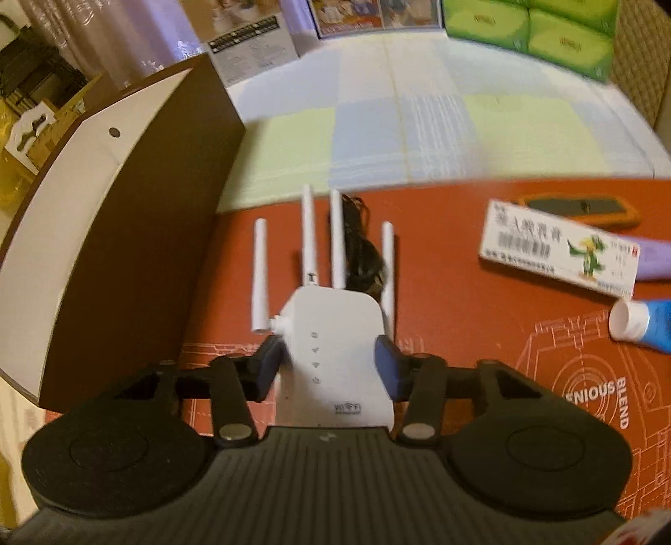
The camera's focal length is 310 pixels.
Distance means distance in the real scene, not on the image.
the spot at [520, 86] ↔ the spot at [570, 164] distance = 14 centimetres
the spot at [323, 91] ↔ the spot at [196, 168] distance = 20 centimetres
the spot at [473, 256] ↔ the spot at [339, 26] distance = 46 centimetres
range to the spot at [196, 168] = 26 centimetres
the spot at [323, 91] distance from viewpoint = 36 centimetres
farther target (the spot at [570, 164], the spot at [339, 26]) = the spot at [339, 26]
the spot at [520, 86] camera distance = 29 centimetres
